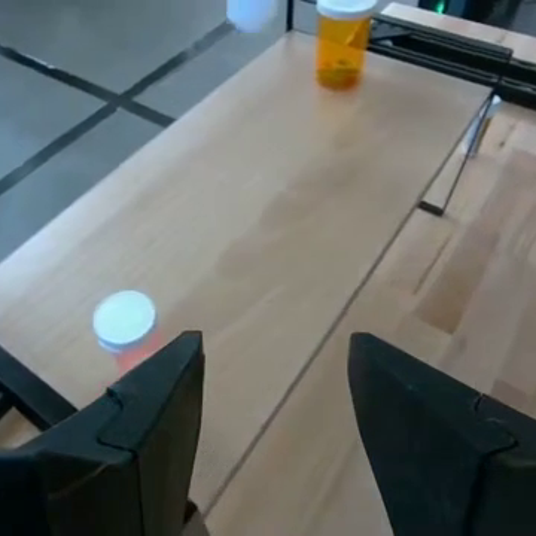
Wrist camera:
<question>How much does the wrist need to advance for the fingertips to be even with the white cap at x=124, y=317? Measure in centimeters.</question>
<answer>8.9 centimeters from the fingertips.</answer>
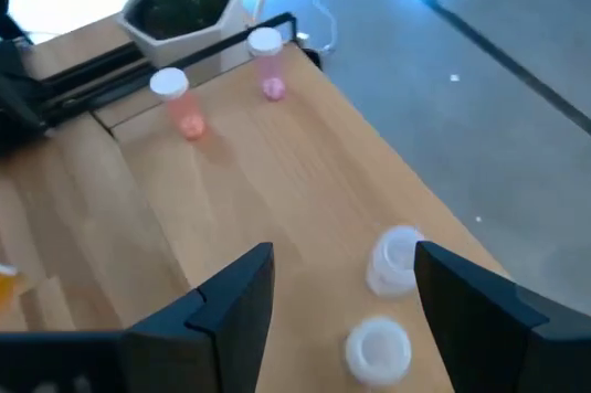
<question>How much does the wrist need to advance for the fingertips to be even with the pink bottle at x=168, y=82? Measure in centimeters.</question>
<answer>18.2 centimeters from the fingertips.</answer>
